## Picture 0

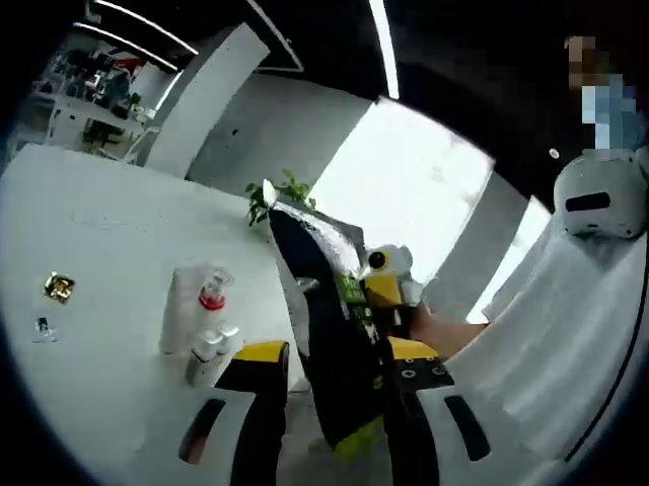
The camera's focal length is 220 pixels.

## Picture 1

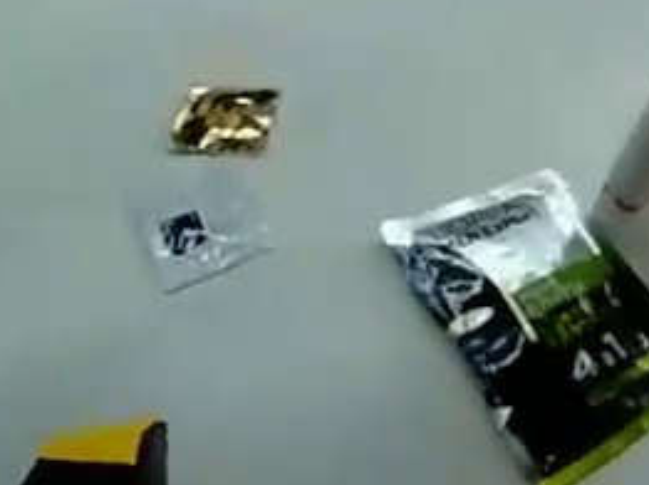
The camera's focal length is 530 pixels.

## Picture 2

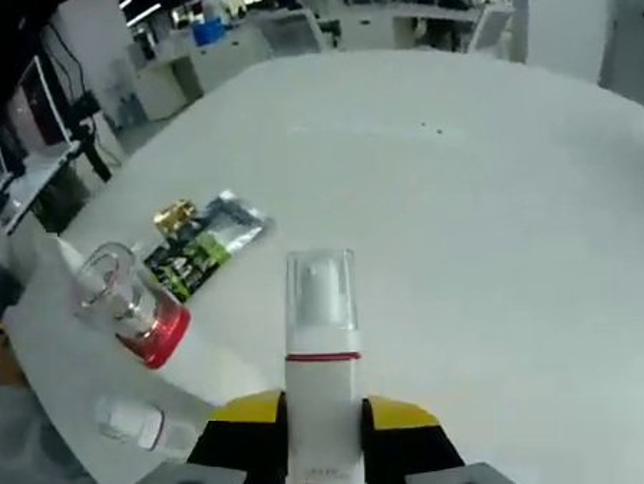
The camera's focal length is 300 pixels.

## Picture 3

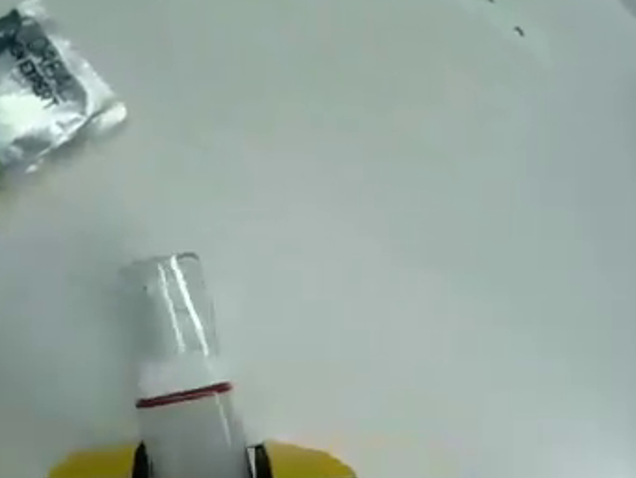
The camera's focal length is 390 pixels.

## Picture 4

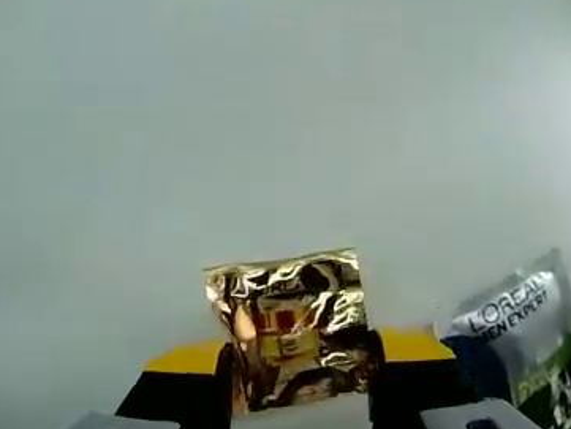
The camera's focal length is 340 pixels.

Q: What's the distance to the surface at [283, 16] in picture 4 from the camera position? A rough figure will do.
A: ~23 centimeters
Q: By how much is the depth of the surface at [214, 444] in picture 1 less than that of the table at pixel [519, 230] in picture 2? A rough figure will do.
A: 6 centimeters
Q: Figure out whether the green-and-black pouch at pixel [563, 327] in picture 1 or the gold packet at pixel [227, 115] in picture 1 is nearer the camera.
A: the green-and-black pouch
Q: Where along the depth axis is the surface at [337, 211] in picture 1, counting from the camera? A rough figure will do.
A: ~29 centimeters
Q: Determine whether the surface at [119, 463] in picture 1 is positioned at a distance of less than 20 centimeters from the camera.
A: yep
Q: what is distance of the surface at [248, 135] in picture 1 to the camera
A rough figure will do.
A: ~32 centimeters
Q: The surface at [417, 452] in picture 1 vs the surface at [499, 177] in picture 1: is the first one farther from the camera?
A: nope
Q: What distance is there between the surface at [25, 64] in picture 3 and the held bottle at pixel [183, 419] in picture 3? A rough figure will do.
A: ~18 centimeters
